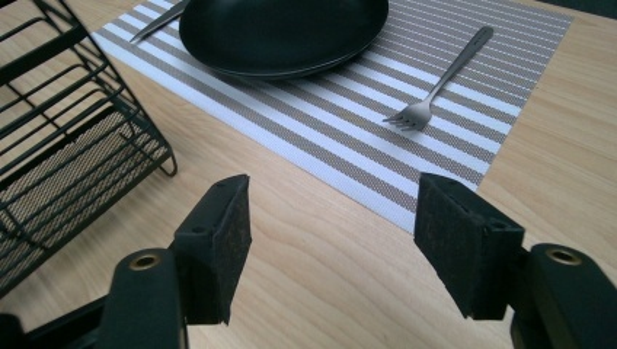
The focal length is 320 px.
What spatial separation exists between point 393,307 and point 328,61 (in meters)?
0.198

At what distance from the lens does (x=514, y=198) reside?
0.716 ft

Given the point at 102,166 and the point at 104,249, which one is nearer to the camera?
the point at 104,249

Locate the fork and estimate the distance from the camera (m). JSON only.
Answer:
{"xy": [440, 79], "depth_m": 0.286}

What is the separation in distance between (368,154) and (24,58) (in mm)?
207

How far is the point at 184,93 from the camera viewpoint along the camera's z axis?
30.5 centimetres

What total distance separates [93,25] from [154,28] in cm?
9.2

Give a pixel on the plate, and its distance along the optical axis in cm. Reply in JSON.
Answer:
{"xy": [284, 34], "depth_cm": 33.1}

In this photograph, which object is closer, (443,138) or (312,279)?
(312,279)

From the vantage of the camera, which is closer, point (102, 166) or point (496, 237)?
point (496, 237)

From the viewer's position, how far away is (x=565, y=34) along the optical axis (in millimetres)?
305

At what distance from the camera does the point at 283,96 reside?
29.2 cm

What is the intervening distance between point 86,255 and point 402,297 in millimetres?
217

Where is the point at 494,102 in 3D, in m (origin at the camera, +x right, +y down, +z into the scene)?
(0.158, -0.061, 0.266)

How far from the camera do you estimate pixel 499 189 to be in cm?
22.3

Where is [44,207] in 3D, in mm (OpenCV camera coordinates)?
(-194, 24, 231)

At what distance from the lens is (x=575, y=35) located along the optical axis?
30.3 cm

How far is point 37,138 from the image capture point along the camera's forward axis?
295 mm

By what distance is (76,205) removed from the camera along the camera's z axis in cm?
24.4
